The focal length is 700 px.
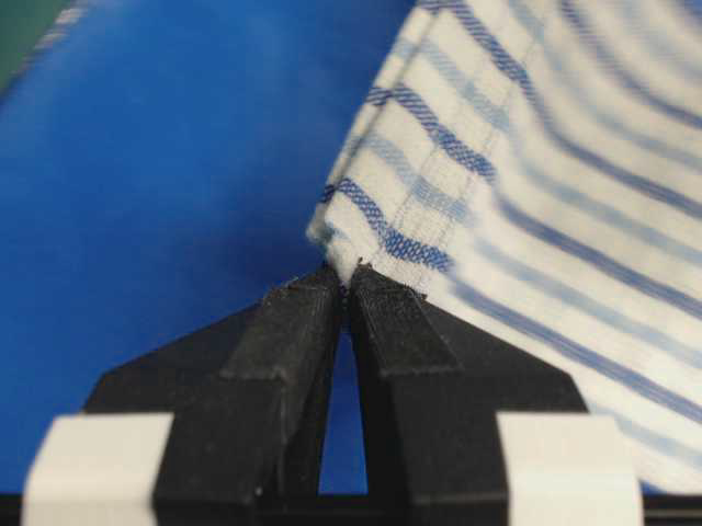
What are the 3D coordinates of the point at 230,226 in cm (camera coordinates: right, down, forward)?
(-2.7, -0.8, 17.5)

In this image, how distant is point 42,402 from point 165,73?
91 millimetres

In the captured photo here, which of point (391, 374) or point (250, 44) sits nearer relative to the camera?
point (391, 374)

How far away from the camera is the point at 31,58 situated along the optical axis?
191mm

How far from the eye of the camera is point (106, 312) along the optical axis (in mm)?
169

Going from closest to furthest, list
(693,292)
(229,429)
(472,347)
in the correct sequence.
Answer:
(229,429) < (472,347) < (693,292)

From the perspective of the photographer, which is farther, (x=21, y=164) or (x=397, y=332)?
(x=21, y=164)

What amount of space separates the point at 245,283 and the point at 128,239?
1.26 inches

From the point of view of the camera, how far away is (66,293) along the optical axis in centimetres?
17.1

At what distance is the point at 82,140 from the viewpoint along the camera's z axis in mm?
184

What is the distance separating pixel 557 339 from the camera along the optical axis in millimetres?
165

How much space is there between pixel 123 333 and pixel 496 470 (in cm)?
12.0

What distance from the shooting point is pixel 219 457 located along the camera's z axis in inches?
2.69

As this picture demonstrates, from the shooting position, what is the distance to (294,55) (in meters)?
0.190

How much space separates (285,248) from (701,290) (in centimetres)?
10.1

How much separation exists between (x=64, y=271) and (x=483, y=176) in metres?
0.106

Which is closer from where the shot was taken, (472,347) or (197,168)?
(472,347)

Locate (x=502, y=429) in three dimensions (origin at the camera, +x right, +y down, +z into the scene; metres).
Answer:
(0.017, 0.018, 0.072)

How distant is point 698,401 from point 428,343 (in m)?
0.095

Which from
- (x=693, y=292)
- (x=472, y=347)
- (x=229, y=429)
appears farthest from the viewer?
(x=693, y=292)

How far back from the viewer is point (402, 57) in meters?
0.168

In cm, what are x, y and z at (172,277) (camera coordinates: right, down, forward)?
(-4.1, 0.5, 17.1)

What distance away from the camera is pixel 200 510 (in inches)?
2.55
